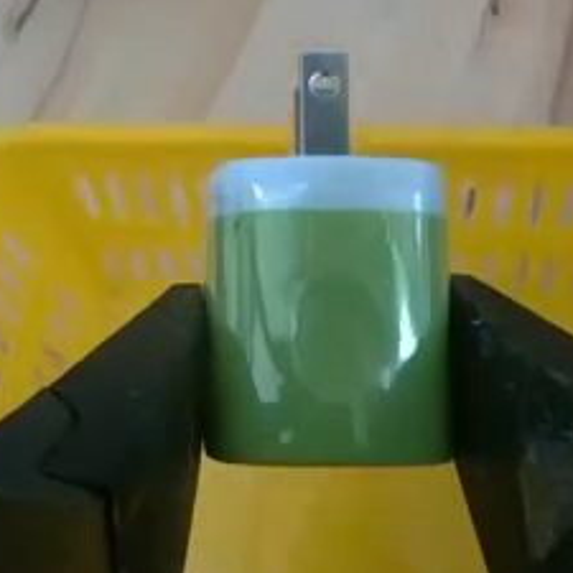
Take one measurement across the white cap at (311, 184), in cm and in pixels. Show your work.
True size ≈ 2.7 cm
Opposite edges: (209, 186), (441, 183)
Size in the image = sqrt((441 - 209)^2 + (186 - 183)^2) = 232 px
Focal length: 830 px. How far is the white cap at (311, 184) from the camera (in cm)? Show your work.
Distance from the camera = focal length * true size / size in the image = 830 * 2.7 / 232 = 9.7 cm
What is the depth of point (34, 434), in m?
0.065
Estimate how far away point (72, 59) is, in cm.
27.1
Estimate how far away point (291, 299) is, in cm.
8.9
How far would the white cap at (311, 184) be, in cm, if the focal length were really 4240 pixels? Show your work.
Distance from the camera = focal length * true size / size in the image = 4240 * 2.7 / 232 = 49.3 cm
